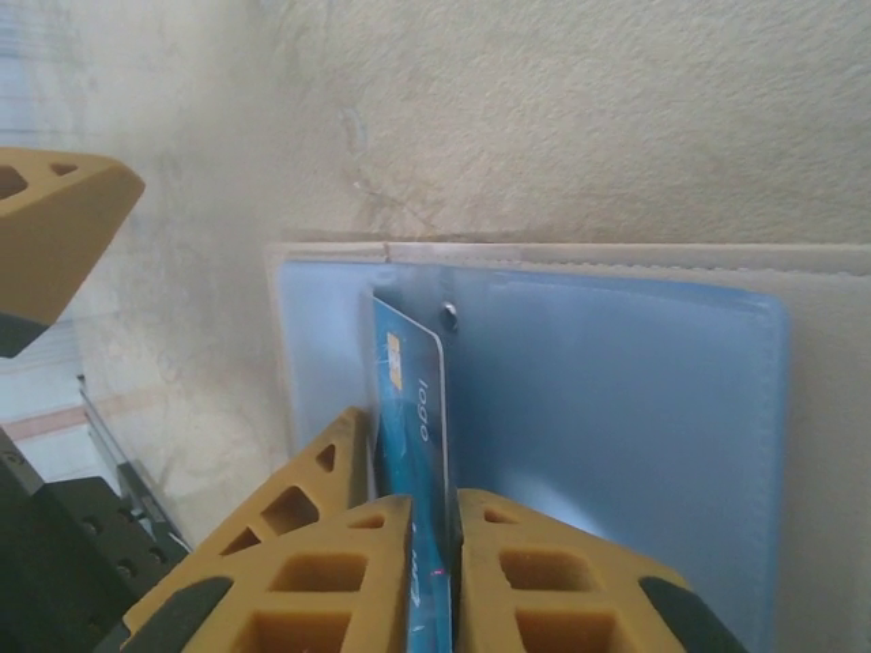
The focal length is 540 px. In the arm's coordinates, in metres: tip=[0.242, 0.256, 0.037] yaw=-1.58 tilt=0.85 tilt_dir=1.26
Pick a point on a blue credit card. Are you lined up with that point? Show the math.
Blue credit card: at (410, 461)
Where the gripper would land, going straight down: (524, 470)
Gap right in the image ≈ -0.021 m
Gap up in the image ≈ -0.002 m
Image right, in the arm's axes = (cos(yaw), sin(yaw)) = (cos(-1.58), sin(-1.58)) = (-0.009, -1.000)
Image up, in the arm's axes = (-sin(yaw), cos(yaw)) = (1.000, -0.009)
Move = gap right × image right + gap up × image up = -0.021 × (-0.009, -1.000) + (-0.002) × (1.000, -0.009) = (-0.002, 0.021) m
Target = tip + move = (0.242, 0.256) + (-0.002, 0.021) = (0.240, 0.277) m
Length of the move = √((-0.002)² + 0.021²) = 0.021 m
Lined up (within 0.02 m)? 0.021 ≥ 0.02, so no
